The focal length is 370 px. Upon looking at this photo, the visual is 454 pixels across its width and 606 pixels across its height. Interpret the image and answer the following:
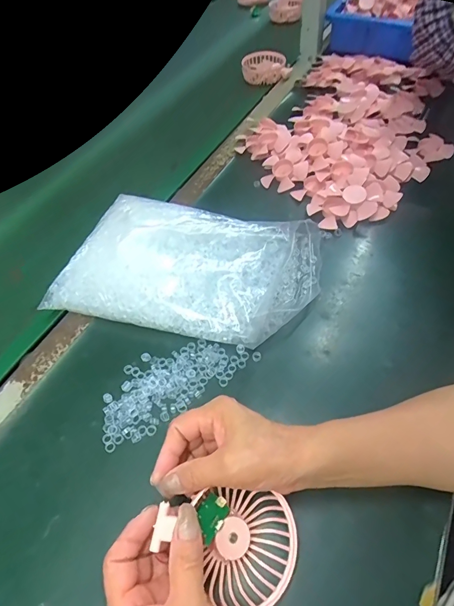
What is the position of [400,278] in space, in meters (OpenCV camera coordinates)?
(0.211, -0.029, 0.446)

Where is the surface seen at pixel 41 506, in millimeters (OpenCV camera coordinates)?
(-160, 175, 315)

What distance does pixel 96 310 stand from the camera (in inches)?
16.29

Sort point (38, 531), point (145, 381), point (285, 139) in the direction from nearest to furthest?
1. point (38, 531)
2. point (145, 381)
3. point (285, 139)

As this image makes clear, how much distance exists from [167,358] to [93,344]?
0.09 metres

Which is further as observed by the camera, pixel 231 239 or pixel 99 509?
pixel 231 239

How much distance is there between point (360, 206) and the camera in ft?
1.62

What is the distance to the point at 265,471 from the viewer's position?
0.814 ft

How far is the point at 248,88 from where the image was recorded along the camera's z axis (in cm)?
77.2

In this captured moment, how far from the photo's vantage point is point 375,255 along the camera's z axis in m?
0.47

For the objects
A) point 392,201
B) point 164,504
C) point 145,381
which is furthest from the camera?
point 392,201

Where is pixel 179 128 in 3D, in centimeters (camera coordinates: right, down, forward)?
(-9.0, -33.1, 69.6)

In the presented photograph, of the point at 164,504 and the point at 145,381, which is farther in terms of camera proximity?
the point at 145,381

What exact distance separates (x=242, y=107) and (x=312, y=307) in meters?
0.50

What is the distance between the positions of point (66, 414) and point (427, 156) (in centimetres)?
63.0

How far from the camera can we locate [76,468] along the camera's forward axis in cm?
33.6

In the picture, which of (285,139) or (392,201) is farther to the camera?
(285,139)

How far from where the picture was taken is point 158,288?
0.41 metres

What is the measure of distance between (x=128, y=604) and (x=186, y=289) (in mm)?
281

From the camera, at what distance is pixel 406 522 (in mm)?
298

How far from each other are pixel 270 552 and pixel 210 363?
176mm

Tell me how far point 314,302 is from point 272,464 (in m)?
0.22

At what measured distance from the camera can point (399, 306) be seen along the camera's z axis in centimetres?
42.3
